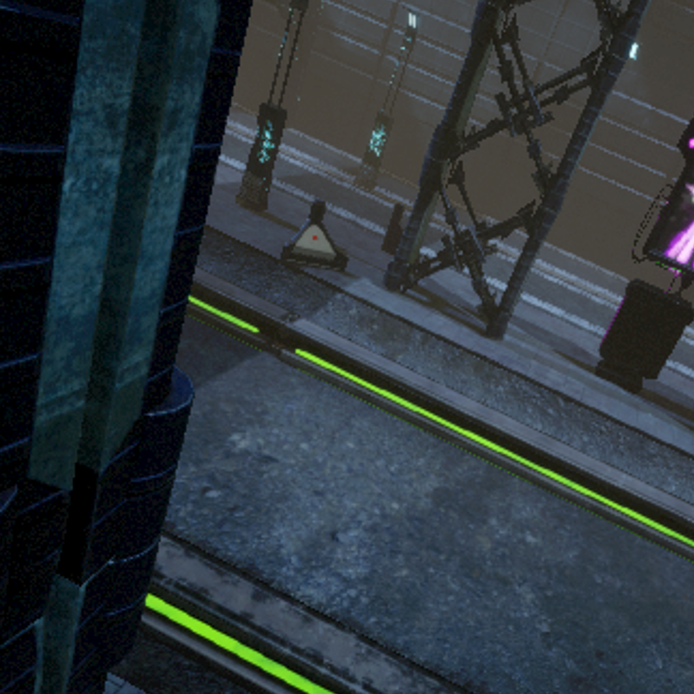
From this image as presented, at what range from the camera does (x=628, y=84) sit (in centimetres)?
2455

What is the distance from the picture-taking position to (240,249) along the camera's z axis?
51.3 feet

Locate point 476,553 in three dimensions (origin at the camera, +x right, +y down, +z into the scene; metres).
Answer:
(1.96, 3.11, 9.89)

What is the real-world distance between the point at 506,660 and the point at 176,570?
4.17 m

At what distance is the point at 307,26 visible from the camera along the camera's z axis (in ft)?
91.2

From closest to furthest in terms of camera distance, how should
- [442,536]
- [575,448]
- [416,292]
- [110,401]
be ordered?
1. [110,401]
2. [442,536]
3. [575,448]
4. [416,292]

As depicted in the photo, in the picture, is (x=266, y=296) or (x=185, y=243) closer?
(x=185, y=243)

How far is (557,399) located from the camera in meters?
13.6

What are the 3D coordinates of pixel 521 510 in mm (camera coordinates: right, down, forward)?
(3014, 2820, 11267)

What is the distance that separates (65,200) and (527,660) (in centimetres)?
840

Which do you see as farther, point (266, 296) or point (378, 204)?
point (378, 204)

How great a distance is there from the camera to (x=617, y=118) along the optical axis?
24829 mm

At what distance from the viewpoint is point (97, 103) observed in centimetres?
160

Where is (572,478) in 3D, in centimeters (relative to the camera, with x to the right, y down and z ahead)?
(421, 245, 1212)

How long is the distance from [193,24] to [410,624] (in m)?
7.86

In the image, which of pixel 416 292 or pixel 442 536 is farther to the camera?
pixel 416 292

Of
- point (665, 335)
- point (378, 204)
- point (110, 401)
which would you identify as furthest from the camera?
point (378, 204)

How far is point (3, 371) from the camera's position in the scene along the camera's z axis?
1.70 meters

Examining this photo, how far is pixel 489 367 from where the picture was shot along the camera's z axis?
14039mm

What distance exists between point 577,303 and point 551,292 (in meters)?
0.85

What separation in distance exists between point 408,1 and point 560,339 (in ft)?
55.5

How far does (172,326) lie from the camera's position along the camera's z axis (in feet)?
7.50

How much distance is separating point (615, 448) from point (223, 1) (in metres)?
13.0
